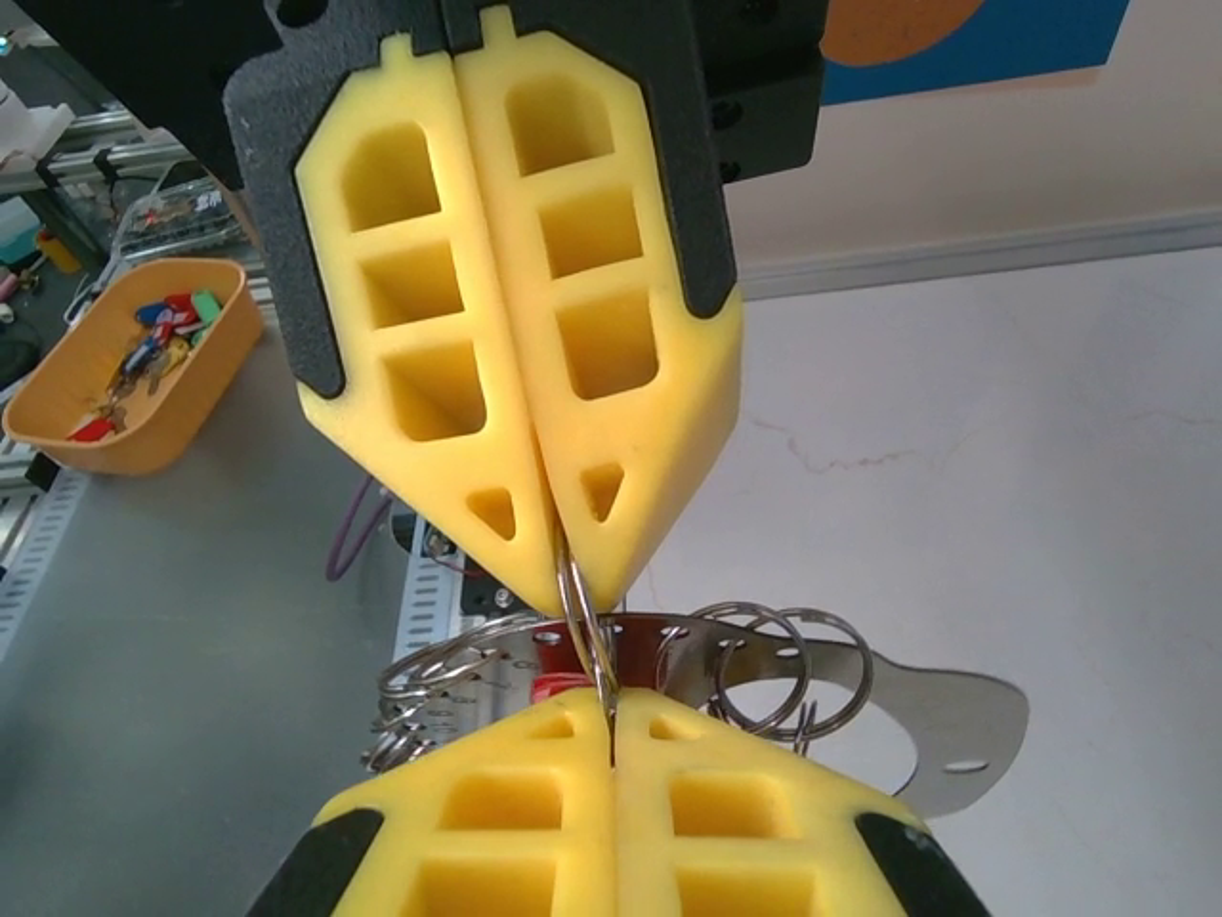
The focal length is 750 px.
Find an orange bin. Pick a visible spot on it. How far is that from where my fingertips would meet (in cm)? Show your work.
Where the fingertips would meet: pixel (618, 726), depth ≈ 9.4 cm
Orange bin: pixel (62, 392), depth ≈ 72.8 cm
Forward = object depth - fingertip depth = 72.8 - 9.4 = 63.4 cm
Right of the fingertips ≈ -53.5 cm
Down from the fingertips ≈ -9.8 cm
Distance = √(forward² + right² + down²) = √(63.4² + (-53.5)² + (-9.8)²) = 83.5 cm
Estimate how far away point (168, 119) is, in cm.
10.5
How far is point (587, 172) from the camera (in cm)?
7.8
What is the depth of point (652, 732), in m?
0.081
